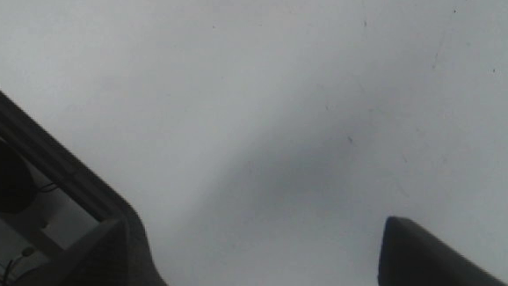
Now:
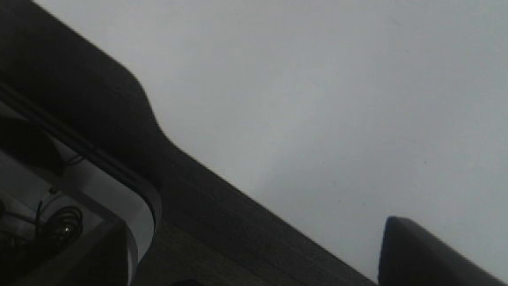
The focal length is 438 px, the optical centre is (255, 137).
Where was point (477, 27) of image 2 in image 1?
[490, 226]
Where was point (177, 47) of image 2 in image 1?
[202, 194]
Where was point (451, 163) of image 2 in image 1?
out of view
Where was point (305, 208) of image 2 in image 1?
out of view
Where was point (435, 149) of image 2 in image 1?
out of view
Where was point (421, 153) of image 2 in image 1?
out of view
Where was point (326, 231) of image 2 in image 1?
out of view
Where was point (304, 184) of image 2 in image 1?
out of view
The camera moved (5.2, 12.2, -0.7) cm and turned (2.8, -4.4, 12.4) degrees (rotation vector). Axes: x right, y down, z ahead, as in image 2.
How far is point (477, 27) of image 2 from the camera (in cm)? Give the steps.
Same point in image 1: (490, 226)
Lens distortion: small
Corrected for the turn = (490, 226) rotated by (-2.8, 4.4, -12.4) degrees = (554, 194)
Parallax in y = 194 - 27 = 167 px
Pixels from centre = 194 - 137 = 57 px
Depth = (focal length * move down - pixels from centre * move ahead) / parallax = (438 * 12.2 - 57 * (-0.7)) / 167 = (5343.6 - (-39.9)) / 167 = 5383.5 / 167 = 32.2 cm
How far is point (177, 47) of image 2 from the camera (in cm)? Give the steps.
Same point in image 1: (202, 194)
Lens distortion: small
Corrected for the turn = (202, 194) rotated by (-2.8, 4.4, -12.4) degrees = (251, 222)
Parallax in y = 222 - 47 = 175 px
Pixels from centre = 222 - 137 = 85 px
Depth = (focal length * move down - pixels from centre * move ahead) / parallax = (438 * 12.2 - 85 * (-0.7)) / 175 = (5343.6 - (-59.5)) / 175 = 5403.1 / 175 = 30.9 cm
